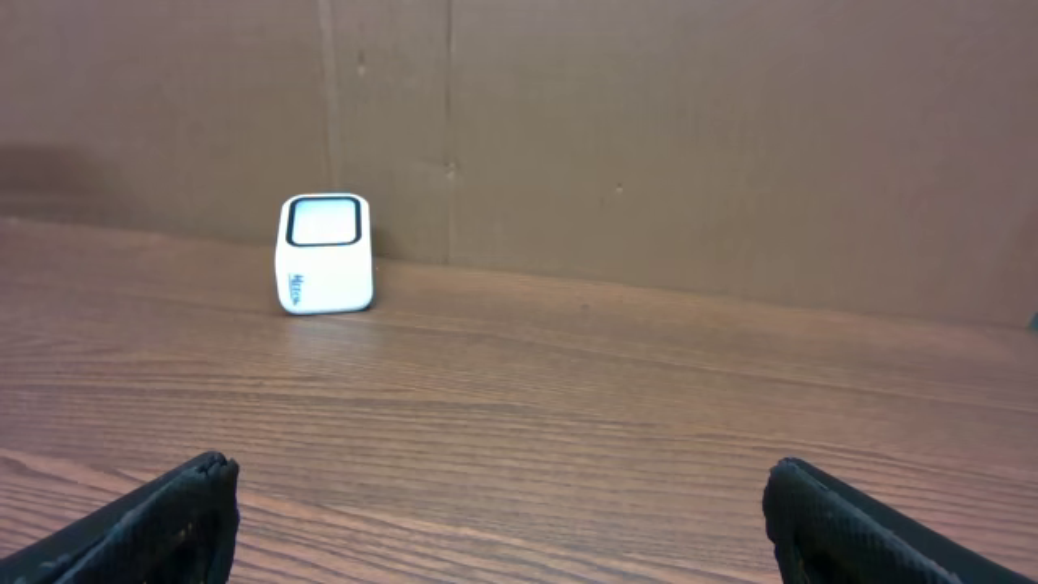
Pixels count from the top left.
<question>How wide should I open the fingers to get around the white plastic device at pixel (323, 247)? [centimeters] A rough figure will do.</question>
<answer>9cm</answer>
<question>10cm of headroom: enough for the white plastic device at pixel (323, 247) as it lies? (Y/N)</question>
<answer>Y</answer>
